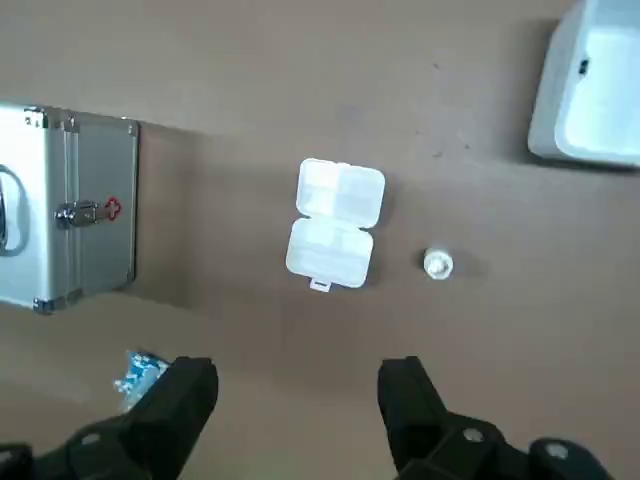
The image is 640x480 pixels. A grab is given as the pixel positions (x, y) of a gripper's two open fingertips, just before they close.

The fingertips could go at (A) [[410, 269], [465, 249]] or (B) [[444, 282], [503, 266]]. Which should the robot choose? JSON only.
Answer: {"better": "A", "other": "slips"}

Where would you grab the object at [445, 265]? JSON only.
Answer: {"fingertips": [[416, 263], [459, 256]]}

